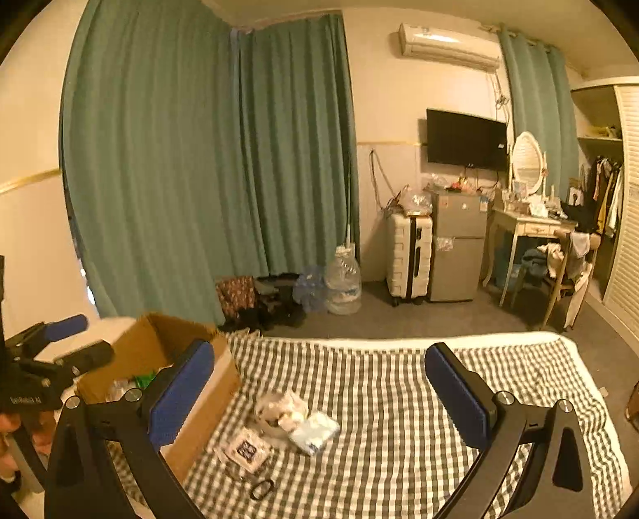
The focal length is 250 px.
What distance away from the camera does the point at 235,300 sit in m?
1.68

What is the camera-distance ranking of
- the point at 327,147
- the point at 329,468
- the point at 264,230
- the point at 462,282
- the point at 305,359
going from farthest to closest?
the point at 264,230 > the point at 327,147 > the point at 462,282 > the point at 305,359 > the point at 329,468

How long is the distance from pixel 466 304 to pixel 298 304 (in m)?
1.21

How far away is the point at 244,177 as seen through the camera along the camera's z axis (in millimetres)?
1928

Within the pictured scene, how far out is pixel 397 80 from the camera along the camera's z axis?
1507 mm

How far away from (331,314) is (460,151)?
152.5 centimetres

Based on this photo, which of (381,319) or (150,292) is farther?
(381,319)

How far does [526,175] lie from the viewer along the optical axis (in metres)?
1.43

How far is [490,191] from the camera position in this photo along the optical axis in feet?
5.31

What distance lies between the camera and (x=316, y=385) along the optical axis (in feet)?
1.43

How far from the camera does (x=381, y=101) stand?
160.1 cm

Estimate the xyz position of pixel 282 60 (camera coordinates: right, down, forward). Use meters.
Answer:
(-0.305, -1.645, 1.606)

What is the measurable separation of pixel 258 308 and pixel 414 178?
56.75 inches

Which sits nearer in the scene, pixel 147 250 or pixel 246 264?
pixel 147 250

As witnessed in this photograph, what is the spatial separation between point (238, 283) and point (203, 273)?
0.42 meters

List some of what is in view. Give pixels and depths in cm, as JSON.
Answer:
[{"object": "printed sachet", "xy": [246, 448], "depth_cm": 30.7}, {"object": "cardboard box", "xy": [156, 354], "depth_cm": 45.0}, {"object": "checked bed", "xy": [403, 404], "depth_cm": 37.0}]

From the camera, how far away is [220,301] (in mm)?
1628

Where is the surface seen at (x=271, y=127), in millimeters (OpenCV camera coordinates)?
(-382, -1062, 1825)
